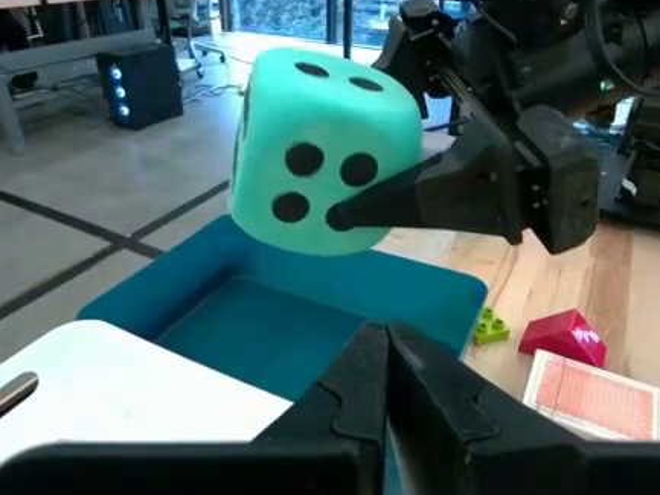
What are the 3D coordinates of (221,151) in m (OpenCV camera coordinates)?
(-0.679, -0.603, 3.134)

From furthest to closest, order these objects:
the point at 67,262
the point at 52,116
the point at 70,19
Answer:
the point at 52,116 → the point at 70,19 → the point at 67,262

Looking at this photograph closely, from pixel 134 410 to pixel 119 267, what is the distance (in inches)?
73.76

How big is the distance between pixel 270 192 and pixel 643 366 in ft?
1.165

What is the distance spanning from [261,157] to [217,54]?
17.668 ft

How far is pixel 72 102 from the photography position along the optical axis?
12.648 ft

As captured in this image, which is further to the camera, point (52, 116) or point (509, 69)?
point (52, 116)

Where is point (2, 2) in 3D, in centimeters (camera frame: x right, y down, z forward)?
(-179.8, -134.7, 275.6)

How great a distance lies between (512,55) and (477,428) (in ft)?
0.675

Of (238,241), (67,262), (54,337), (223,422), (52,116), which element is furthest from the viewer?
(52,116)

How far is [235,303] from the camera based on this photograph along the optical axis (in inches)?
18.31

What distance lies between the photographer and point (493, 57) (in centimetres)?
23.2

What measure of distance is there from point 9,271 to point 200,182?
1041 millimetres

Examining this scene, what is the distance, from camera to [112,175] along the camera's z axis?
2795 millimetres

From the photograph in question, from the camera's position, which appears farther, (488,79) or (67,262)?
(67,262)

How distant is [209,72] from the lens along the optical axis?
472.7 centimetres

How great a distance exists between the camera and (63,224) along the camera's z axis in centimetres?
230.8

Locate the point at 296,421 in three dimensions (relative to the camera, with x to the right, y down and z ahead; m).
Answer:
(-0.004, 0.022, 0.062)

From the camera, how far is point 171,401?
28.9cm

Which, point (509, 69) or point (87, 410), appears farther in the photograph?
point (87, 410)

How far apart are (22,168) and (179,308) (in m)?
2.998

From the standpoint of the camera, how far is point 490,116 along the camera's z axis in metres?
0.219

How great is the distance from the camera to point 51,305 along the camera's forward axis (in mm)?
1793
